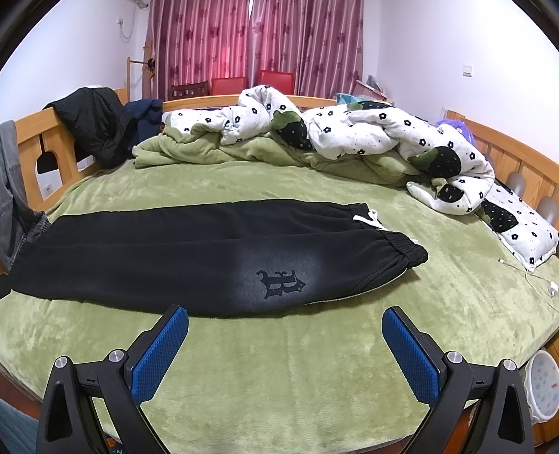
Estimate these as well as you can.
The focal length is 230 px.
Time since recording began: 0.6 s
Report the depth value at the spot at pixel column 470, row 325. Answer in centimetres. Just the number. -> 27.3
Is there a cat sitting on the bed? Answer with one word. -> No
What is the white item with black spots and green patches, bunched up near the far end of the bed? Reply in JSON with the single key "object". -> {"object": "blanket"}
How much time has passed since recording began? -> 0.6 s have passed since recording began.
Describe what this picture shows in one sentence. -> Two black gripper fingers with blue pads reach over a bed with a green sheet, where a dark garment is laid out in front of a bunched-up patterned blanket, with reddish curtains in the background.
